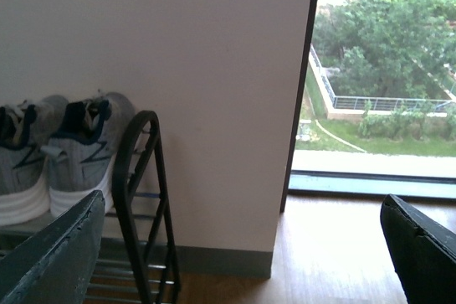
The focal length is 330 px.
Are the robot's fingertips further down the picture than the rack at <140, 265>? No.
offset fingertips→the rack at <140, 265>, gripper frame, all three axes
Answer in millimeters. Left by 107 millimeters, then down by 304 millimeters, then forward by 209 millimeters.
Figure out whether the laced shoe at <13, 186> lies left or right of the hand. Left.
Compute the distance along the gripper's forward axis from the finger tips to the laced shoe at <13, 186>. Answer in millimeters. 245 millimeters.
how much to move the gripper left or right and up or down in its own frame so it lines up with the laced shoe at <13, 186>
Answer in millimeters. Left by 263 millimeters, then down by 201 millimeters.
